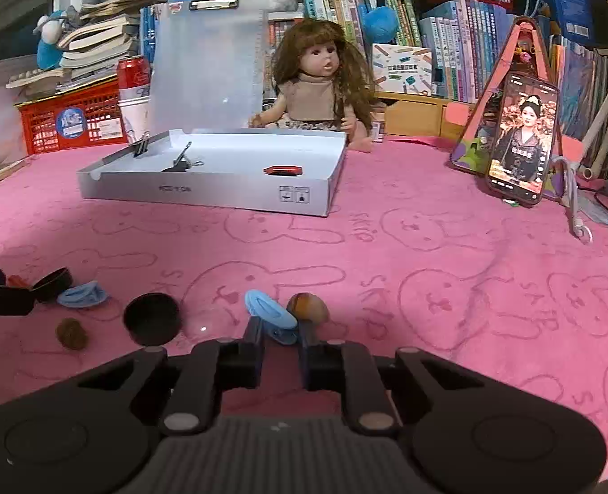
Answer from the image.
the depth at point 183,125? Report lengths in cm. Number only.
Answer: 56.3
I'm trying to figure out if point 529,263 or point 527,73 is closer to the camera. Which?
Answer: point 529,263
From point 183,125, how far is point 521,347? Report lengths in cm. Number only.
Answer: 60.4
Tell me if point 521,347 is nearer to the camera than 11cm. (yes/no)
Answer: No
Work out whether point 393,291 or point 494,49 is the more distant one.
Answer: point 494,49
